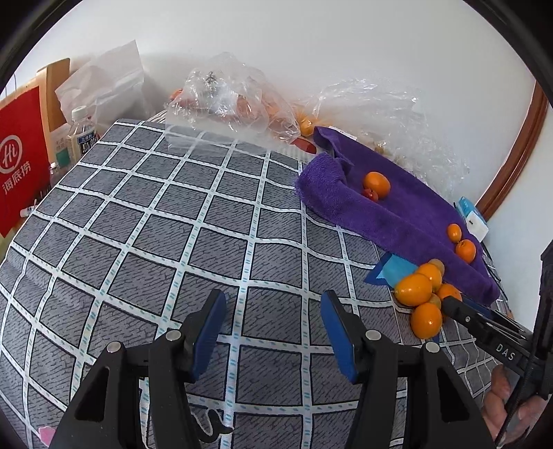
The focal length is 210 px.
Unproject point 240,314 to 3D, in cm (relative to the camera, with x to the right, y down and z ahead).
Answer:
(-1.9, 4.4, 11.9)

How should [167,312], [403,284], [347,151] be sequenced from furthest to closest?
[347,151], [403,284], [167,312]

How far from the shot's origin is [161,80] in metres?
0.35

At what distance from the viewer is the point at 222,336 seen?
108 millimetres

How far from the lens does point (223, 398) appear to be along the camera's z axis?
82 millimetres

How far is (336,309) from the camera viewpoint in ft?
0.30

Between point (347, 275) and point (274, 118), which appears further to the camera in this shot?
point (274, 118)

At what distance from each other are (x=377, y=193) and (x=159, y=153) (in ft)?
0.89

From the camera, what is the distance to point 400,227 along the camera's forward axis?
0.19m

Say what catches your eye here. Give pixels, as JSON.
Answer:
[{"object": "water bottle", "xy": [81, 135]}, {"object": "red paper bag", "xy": [19, 165]}]

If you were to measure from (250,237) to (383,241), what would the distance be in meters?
0.14

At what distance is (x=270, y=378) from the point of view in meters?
0.10

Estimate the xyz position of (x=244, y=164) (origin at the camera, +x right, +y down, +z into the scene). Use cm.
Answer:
(-3.0, -8.0, 21.7)

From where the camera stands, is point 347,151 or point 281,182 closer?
point 281,182

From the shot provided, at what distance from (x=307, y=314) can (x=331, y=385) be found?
5.0cm

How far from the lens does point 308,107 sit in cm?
34.1

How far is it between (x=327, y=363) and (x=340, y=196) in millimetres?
139

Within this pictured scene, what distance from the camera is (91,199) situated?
0.417 feet
